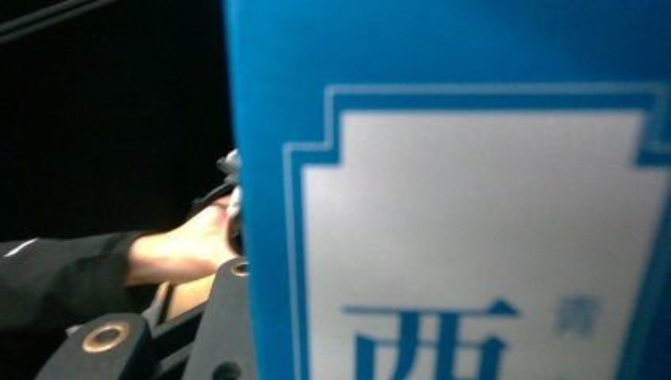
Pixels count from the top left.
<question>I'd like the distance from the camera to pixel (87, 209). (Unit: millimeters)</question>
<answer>1043</answer>
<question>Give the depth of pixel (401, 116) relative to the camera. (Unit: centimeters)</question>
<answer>3.8</answer>
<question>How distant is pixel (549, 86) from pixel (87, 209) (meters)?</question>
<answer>1.274</answer>
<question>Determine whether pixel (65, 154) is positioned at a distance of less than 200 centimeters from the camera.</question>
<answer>yep</answer>
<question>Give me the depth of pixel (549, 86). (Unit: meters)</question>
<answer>0.035</answer>
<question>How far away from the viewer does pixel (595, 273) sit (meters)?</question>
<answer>0.039</answer>
